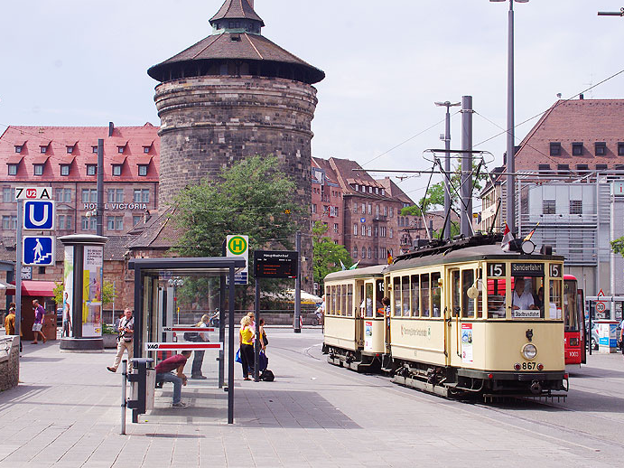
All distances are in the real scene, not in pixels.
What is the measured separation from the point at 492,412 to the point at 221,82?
162 feet

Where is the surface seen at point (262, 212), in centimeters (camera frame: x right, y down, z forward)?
(-292, -125, 6026)

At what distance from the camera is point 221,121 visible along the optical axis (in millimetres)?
64249

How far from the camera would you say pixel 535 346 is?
1708 centimetres

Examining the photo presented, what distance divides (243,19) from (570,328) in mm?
50403

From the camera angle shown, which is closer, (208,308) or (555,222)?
(208,308)

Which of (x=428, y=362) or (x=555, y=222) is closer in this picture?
(x=428, y=362)

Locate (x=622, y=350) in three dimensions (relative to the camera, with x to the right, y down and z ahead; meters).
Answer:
(9.86, 3.68, 32.64)

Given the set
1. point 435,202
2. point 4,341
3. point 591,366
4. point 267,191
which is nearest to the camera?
point 4,341

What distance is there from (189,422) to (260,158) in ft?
162

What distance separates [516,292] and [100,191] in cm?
5320

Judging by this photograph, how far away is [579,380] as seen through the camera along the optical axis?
80.0 ft

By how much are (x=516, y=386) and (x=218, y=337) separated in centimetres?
583

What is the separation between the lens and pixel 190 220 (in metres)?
59.7

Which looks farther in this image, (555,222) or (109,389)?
(555,222)

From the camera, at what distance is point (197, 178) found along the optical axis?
65170mm

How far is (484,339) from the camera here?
16980 millimetres

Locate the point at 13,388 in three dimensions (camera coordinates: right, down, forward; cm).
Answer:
(-540, 280, 1857)

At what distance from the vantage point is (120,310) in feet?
249

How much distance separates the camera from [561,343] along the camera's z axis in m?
17.3

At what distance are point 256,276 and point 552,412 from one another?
822 centimetres

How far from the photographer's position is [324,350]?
31199 millimetres

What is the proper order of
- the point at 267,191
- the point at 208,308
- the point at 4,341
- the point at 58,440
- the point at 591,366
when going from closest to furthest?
the point at 58,440 < the point at 208,308 < the point at 4,341 < the point at 591,366 < the point at 267,191
